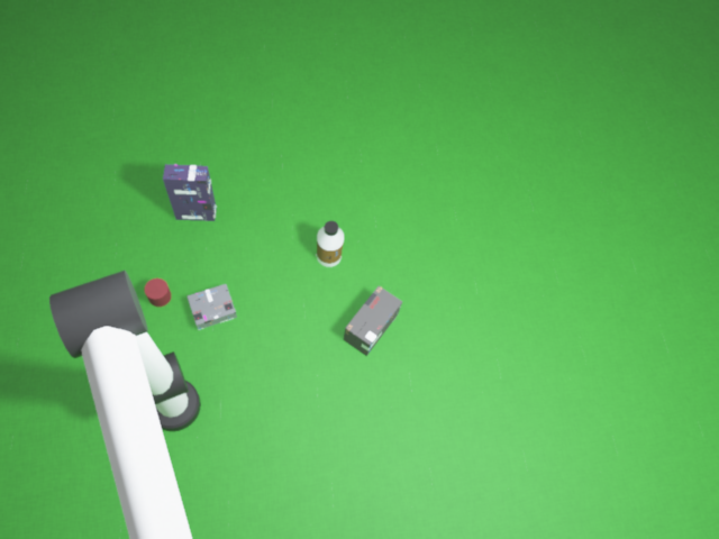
Input: Work out which of the box at pixel 190,192 and point 212,53 is closer to the camera.
Output: the box at pixel 190,192
Input: Check: point 110,440 nearer than 1.5 m to camera? (Y/N)
Output: Y
Input: What is the depth value of the cylinder at pixel 157,292?
Output: about 1.32 m
Input: How far away from the viewer does the bottle at pixel 329,244 sit?
Output: about 1.34 m
Input: how far the cylinder at pixel 157,292 from point 121,448
Output: about 0.69 m
